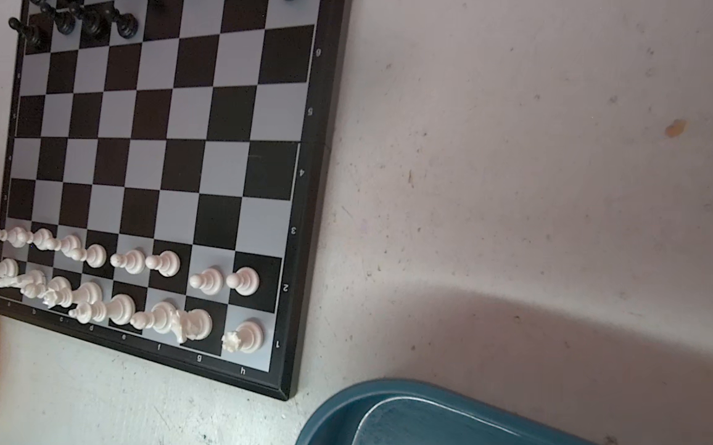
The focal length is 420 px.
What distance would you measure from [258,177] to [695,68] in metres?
0.21

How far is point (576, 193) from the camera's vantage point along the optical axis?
0.783ft

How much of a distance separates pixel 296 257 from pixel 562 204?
0.13 meters

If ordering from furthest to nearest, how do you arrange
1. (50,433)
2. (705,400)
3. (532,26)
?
1. (50,433)
2. (532,26)
3. (705,400)

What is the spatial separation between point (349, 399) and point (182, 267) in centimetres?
14.2

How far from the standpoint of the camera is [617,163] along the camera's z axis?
238mm

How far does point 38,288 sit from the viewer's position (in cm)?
24.6

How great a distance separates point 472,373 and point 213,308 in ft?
0.50

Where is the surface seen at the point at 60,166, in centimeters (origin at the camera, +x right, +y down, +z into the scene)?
(-22.9, -4.4, 28.5)

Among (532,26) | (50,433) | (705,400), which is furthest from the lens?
(50,433)

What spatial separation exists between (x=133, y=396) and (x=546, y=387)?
0.26 metres

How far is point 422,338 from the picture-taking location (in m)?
0.24

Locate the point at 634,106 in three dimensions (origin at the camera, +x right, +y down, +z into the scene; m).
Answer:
(0.121, -0.047, 0.240)

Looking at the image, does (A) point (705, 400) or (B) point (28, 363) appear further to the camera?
(B) point (28, 363)

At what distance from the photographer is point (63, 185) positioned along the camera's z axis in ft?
0.93

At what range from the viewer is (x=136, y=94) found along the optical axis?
278 millimetres

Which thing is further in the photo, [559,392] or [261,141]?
[261,141]

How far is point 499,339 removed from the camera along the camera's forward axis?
9.22 inches

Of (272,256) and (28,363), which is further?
(28,363)

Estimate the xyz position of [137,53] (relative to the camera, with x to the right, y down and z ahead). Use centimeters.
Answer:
(-15.6, -11.4, 28.2)

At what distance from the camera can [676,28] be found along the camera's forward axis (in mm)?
242

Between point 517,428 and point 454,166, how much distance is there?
129mm

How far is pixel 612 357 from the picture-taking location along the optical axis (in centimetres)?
22.6
